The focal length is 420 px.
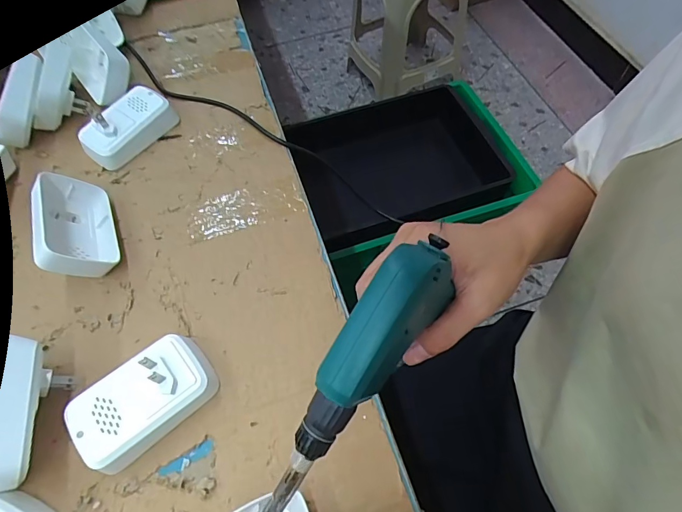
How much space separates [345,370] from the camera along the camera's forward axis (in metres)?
0.200

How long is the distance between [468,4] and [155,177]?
1.525 meters

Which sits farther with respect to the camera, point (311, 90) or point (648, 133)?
point (311, 90)

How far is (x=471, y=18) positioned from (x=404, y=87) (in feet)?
1.494

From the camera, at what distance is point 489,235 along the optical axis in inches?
11.27

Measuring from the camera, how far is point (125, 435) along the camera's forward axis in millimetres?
273

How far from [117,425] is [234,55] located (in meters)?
0.413

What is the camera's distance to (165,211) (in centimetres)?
39.3

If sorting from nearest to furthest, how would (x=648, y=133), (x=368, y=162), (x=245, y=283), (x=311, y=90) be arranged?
1. (x=648, y=133)
2. (x=245, y=283)
3. (x=368, y=162)
4. (x=311, y=90)

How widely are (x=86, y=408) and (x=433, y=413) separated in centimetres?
33.3

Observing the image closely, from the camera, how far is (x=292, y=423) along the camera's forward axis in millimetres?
296

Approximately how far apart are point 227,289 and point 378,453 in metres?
0.175

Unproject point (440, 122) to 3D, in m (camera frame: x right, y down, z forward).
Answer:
(0.260, -0.348, 1.080)

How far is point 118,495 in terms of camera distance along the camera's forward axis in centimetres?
27.9

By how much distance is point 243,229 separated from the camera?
0.375m

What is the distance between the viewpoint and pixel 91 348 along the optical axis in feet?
1.083

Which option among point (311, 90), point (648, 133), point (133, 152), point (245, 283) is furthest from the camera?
point (311, 90)

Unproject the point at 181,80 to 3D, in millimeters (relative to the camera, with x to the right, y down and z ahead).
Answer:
(-183, -202, 477)

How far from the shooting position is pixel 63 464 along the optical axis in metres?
0.291

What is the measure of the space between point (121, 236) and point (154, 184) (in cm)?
6.3

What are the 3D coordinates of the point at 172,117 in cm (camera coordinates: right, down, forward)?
(-17.9, -14.7, 44.1)

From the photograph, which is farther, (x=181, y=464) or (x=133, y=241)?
(x=133, y=241)

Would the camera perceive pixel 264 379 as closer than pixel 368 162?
Yes
